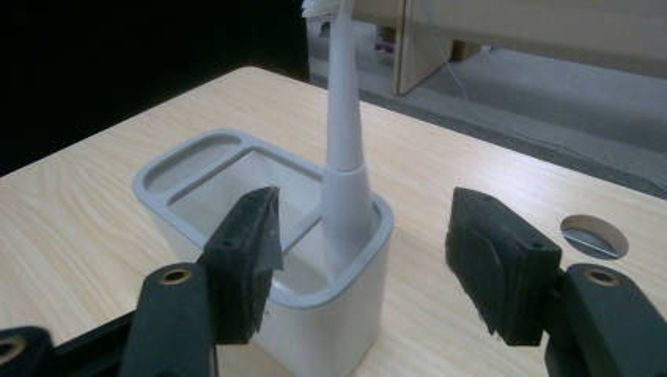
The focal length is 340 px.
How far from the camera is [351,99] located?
12.1cm

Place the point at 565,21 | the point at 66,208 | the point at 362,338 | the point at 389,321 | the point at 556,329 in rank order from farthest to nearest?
1. the point at 565,21
2. the point at 66,208
3. the point at 389,321
4. the point at 362,338
5. the point at 556,329

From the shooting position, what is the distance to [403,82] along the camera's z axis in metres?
1.83

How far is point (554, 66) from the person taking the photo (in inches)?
81.06

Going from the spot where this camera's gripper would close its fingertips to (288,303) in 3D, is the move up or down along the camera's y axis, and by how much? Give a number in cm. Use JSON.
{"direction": "down", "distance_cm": 3.9}

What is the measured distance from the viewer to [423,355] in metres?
0.23

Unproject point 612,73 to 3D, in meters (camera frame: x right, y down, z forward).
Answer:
(1.623, -0.670, 1.968)

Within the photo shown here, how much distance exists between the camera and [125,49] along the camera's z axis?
881mm

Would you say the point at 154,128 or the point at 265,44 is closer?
the point at 154,128

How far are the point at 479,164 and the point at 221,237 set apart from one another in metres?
0.35

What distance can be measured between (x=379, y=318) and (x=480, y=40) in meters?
1.58

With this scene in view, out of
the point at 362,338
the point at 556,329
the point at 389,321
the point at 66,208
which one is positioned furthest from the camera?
the point at 66,208

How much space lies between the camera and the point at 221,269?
68 mm

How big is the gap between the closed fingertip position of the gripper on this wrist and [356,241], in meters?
0.05

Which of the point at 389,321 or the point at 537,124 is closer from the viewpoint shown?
the point at 389,321

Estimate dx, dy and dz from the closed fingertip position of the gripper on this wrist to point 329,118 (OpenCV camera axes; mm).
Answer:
(-10, -32, 14)

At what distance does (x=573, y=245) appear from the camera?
290 millimetres

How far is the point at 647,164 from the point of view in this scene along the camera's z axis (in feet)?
4.57

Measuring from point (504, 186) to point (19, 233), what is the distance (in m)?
0.47

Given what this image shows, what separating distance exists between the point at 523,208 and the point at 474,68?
2.05 m

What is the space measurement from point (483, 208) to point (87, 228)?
1.199ft

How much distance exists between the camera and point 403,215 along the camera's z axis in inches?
12.43

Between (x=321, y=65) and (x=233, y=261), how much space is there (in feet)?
7.38

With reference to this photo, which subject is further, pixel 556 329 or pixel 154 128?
pixel 154 128

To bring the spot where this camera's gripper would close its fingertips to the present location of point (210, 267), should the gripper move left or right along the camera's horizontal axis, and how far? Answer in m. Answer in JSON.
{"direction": "left", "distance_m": 0.033}

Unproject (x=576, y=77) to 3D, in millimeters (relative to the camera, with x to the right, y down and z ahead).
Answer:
(1400, -636, 1949)

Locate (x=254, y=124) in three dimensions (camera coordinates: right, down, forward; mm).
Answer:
(-103, -83, 449)
